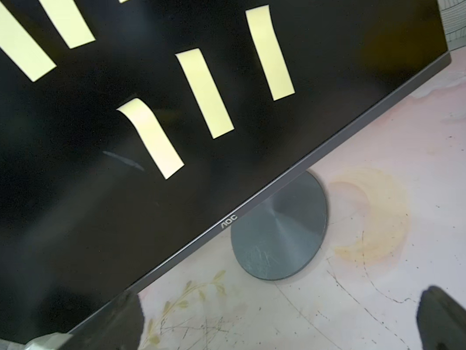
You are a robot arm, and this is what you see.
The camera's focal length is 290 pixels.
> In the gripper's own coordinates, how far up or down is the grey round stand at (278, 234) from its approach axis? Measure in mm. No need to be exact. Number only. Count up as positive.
-284
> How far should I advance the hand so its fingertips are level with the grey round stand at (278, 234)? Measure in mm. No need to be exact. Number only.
335
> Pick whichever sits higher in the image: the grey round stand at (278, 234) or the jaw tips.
the grey round stand at (278, 234)
